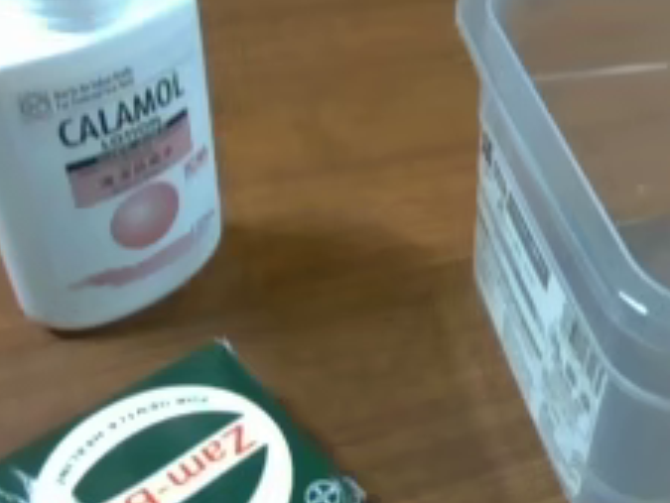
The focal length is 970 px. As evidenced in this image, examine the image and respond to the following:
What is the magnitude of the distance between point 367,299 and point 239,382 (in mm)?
67

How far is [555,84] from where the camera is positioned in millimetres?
274

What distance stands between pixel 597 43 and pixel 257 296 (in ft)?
0.41

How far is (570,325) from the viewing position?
0.675ft

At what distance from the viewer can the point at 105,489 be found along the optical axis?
0.758 feet

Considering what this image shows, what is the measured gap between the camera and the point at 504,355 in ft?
0.94

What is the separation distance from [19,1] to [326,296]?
118 millimetres

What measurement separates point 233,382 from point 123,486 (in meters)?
0.04

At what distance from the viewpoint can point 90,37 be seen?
0.781 feet

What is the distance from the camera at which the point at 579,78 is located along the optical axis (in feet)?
0.90

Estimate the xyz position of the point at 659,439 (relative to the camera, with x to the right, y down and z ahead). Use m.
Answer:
(0.072, 0.042, 0.205)

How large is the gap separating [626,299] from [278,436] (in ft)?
0.32

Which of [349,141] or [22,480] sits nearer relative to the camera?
[22,480]

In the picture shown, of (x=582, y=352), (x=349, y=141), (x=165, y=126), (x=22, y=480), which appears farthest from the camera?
(x=349, y=141)

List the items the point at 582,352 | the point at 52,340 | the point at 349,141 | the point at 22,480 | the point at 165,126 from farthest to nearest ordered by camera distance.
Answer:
the point at 349,141 > the point at 52,340 > the point at 165,126 > the point at 22,480 > the point at 582,352

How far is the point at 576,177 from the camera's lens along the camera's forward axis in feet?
0.64

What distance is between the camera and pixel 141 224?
279 mm

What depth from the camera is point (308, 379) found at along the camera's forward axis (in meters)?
0.28

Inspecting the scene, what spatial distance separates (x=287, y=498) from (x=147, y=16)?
4.59 inches

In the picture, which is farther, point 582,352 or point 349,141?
point 349,141

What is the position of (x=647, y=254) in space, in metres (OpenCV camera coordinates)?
(0.105, 0.001, 0.315)

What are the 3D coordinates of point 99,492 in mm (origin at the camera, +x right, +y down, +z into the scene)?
(-50, 53, 230)
